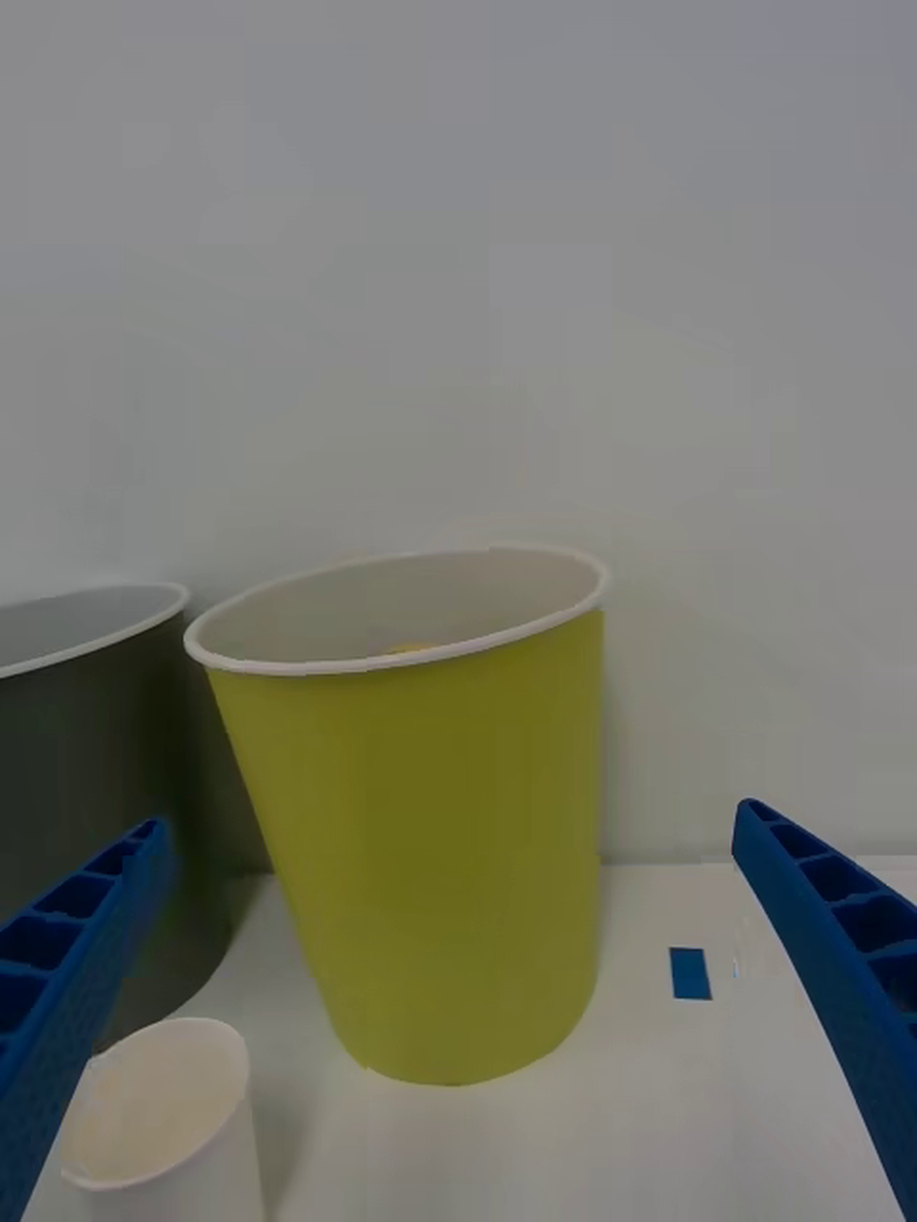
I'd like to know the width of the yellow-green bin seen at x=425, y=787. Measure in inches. 6.3
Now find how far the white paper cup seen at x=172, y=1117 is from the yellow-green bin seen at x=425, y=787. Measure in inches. 6.3
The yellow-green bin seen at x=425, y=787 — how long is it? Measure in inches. 11.2
